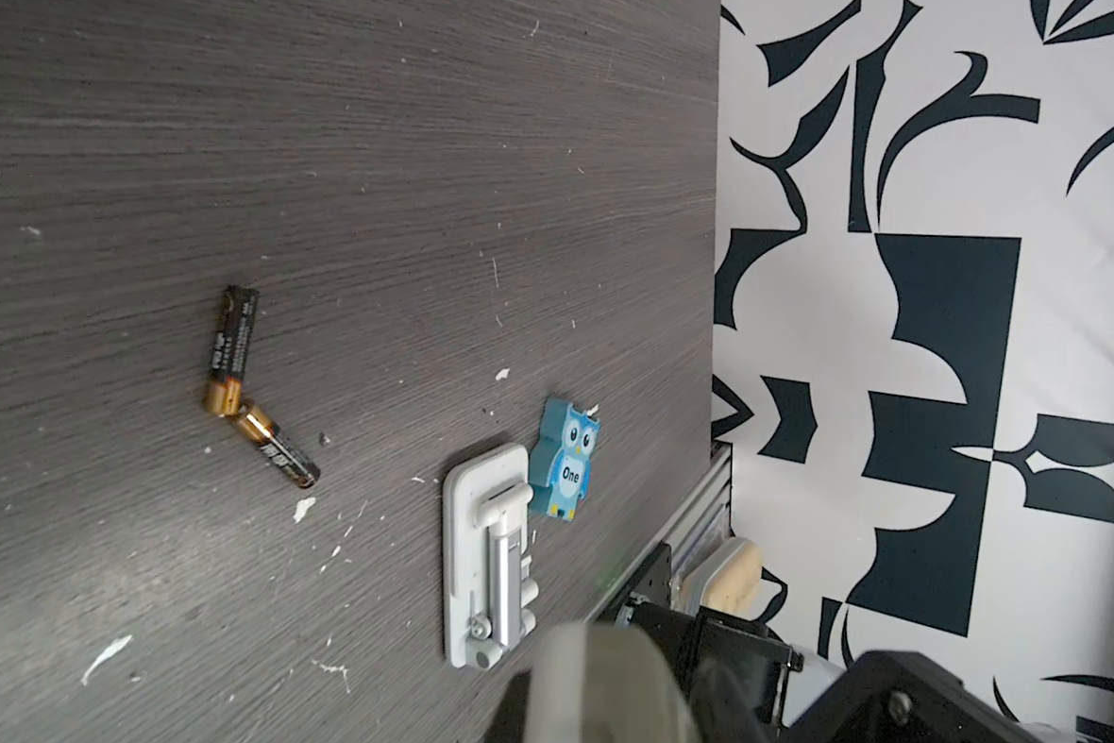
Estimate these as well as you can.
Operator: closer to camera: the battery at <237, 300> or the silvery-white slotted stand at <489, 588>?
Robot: The battery, I think.
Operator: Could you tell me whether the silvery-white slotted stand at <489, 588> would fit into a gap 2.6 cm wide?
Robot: no
